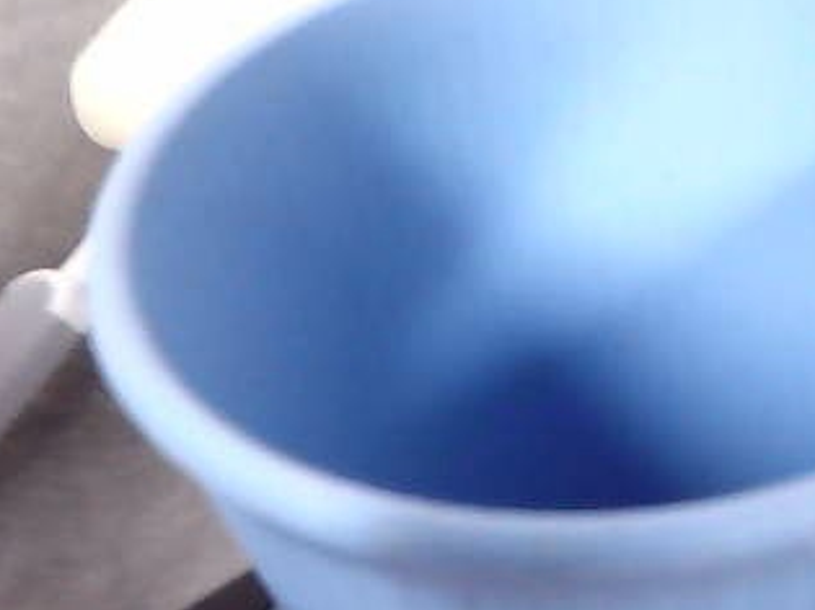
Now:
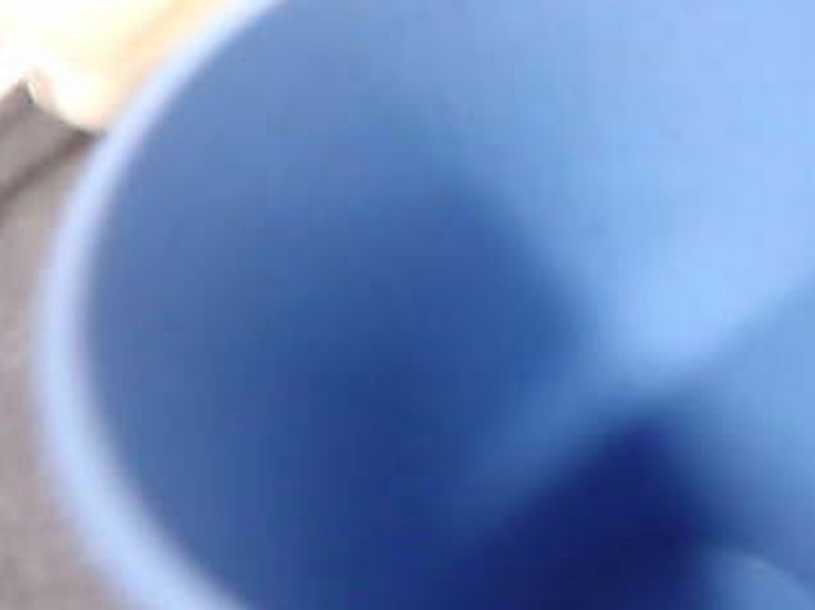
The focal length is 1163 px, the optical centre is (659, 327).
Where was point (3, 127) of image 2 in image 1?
hidden
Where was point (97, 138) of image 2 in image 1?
hidden
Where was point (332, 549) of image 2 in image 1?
on the gripper
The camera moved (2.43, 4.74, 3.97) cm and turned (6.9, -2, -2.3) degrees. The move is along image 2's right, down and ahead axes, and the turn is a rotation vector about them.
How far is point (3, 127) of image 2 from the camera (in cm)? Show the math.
In image 1: hidden, so can't triangulate
Estimated depth ≈ 26.2 cm
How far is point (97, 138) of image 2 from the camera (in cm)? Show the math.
In image 1: hidden, so can't triangulate
Estimated depth ≈ 25.7 cm
